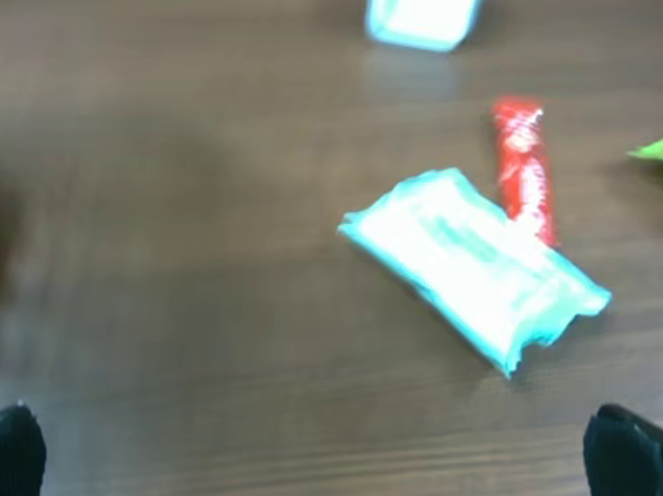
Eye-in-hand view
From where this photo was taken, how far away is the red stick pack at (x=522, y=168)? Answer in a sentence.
The camera is 0.358 m from the red stick pack at (x=522, y=168).
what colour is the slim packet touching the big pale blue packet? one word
Red
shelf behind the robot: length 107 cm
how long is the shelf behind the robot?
107 cm
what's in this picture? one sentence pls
A blurry view of a brown wood-look surface with a pale blue packet, a slim red packet and a couple of other items partly in view.
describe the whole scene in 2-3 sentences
Some small items lie on a brown wood-grain surface, mostly toward the right, including a shiny light blue packet and a narrow red one. Another pale blue and white item is cut off at the top edge, and something green pokes in from the right. Dark gripper tips show in both bottom corners, and the image is fairly blurry.
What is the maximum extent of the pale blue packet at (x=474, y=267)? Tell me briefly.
Around 0.117 m long.
